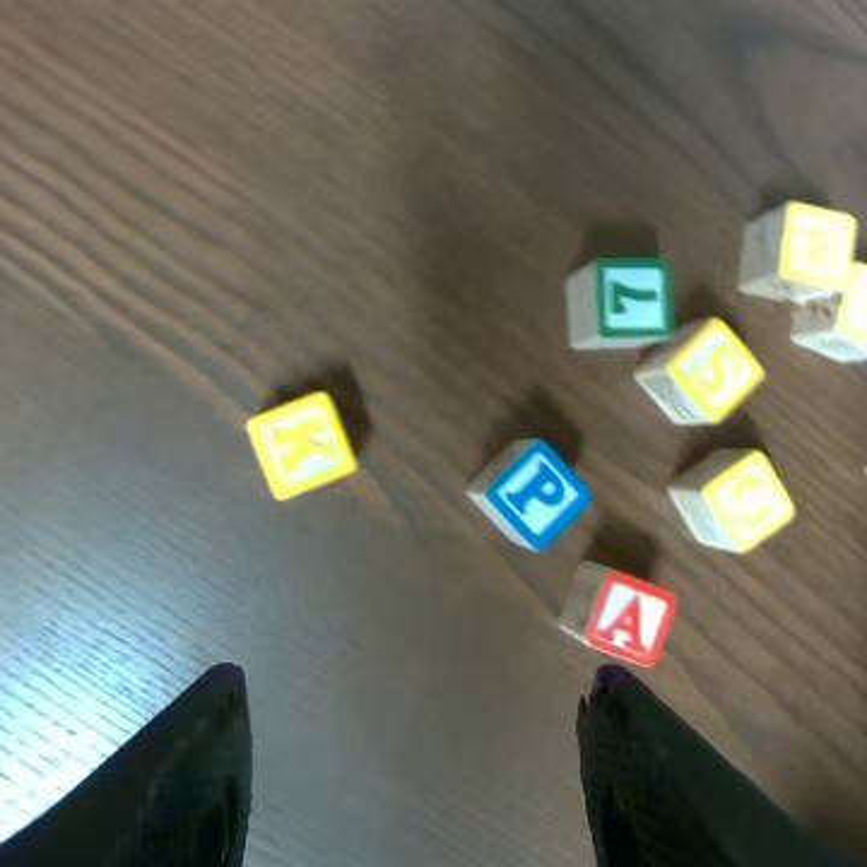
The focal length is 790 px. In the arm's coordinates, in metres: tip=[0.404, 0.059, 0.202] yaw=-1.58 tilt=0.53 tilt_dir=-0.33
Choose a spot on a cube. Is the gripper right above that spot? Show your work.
Cube: at (531, 494)
Spot straight below the gripper: (307, 545)
Gap right in the picture ~ 0.078 m
Gap up in the picture ~ 0.021 m
Picture right, in the arm's axes = (cos(yaw), sin(yaw)) = (cos(-1.58), sin(-1.58)) = (-0.009, -1.000)
Picture up, in the arm's axes = (-sin(yaw), cos(yaw)) = (1.000, -0.009)
Move = gap right * picture right + gap up * picture up = 0.078 * (-0.009, -1.000) + 0.021 * (1.000, -0.009) = (0.020, -0.078) m
Target = tip + move = (0.404, 0.059) + (0.020, -0.078) = (0.424, -0.019) m
Length of the move = sqrt(0.020**2 + (-0.078)**2) = 0.081 m
Lined up (within 0.02 m)? 0.081 >= 0.02, so no
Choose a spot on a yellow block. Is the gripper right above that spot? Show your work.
Yellow block: at (299, 441)
Spot straight below the gripper: (307, 545)
Gap right in the picture ~ -0.005 m
Gap up in the picture ~ 0.039 m
Picture right, in the arm's axes = (cos(yaw), sin(yaw)) = (cos(-1.58), sin(-1.58)) = (-0.009, -1.000)
Picture up, in the arm's axes = (-sin(yaw), cos(yaw)) = (1.000, -0.009)
Move = gap right * picture right + gap up * picture up = -0.005 * (-0.009, -1.000) + 0.039 * (1.000, -0.009) = (0.039, 0.005) m
Target = tip + move = (0.404, 0.059) + (0.039, 0.005) = (0.443, 0.064) m
Length of the move = sqrt(0.039**2 + 0.005**2) = 0.039 m
Lined up (within 0.02 m)? 0.039 >= 0.02, so no
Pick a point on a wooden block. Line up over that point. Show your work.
Wooden block: at (728, 494)
Spot straight below the gripper: (307, 545)
Gap right in the picture ~ 0.156 m
Gap up in the picture ~ 0.020 m
Picture right, in the arm's axes = (cos(yaw), sin(yaw)) = (cos(-1.58), sin(-1.58)) = (-0.009, -1.000)
Picture up, in the arm's axes = (-sin(yaw), cos(yaw)) = (1.000, -0.009)
Move = gap right * picture right + gap up * picture up = 0.156 * (-0.009, -1.000) + 0.020 * (1.000, -0.009) = (0.019, -0.156) m
Target = tip + move = (0.404, 0.059) + (0.019, -0.156) = (0.423, -0.097) m
Length of the move = sqrt(0.019**2 + (-0.156)**2) = 0.157 m
Lined up to begin with (within 0.02 m)? 0.157 >= 0.02, so no
